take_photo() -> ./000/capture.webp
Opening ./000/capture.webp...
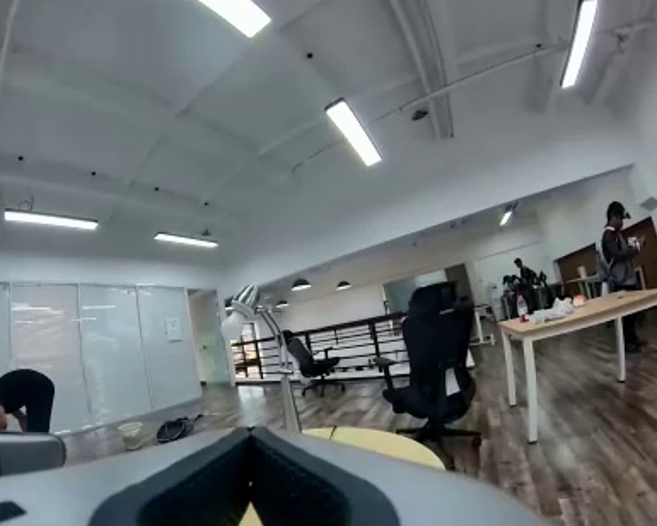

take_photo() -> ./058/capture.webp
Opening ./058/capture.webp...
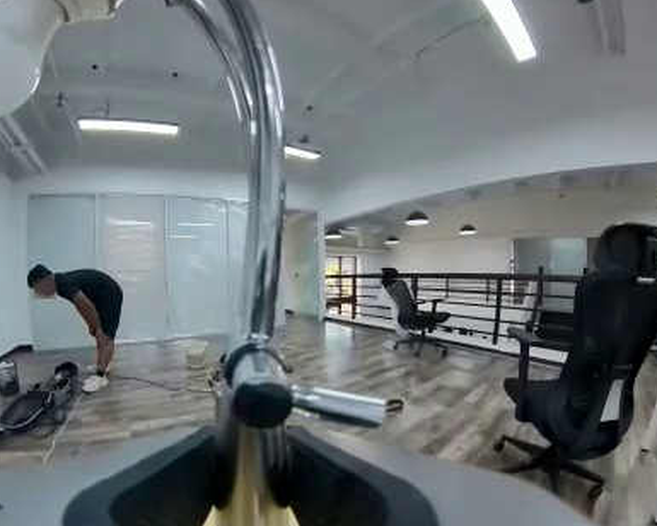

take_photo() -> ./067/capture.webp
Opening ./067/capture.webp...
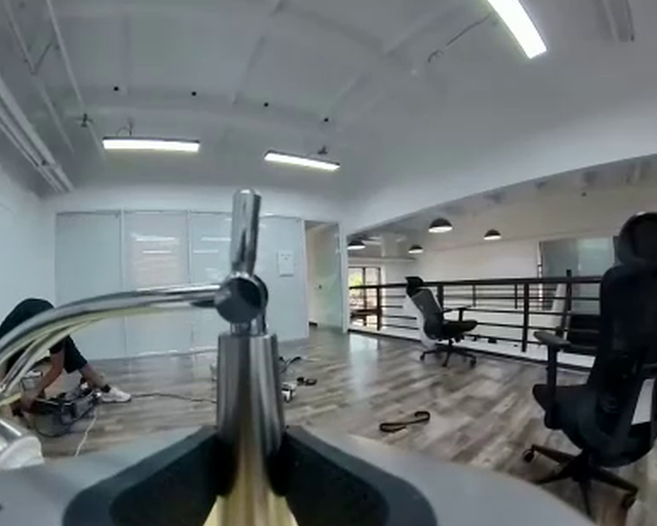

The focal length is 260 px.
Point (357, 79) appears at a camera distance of 11.0 feet.
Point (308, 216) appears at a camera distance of 17.1 feet.
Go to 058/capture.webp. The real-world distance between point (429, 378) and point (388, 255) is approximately 14.7 feet.
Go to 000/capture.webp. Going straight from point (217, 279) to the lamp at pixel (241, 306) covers 18.9 feet.
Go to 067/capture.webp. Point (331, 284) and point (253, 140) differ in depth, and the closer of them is point (253, 140).
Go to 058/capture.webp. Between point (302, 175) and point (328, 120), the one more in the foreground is point (328, 120).
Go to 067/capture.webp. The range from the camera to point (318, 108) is 12.8 feet.
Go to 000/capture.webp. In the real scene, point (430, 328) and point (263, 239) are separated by 14.2 feet, point to point.
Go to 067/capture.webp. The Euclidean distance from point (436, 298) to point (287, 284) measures 8.2 feet.
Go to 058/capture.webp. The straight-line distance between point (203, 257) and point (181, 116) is 7.7 feet.
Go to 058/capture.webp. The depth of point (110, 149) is 9.9 feet.
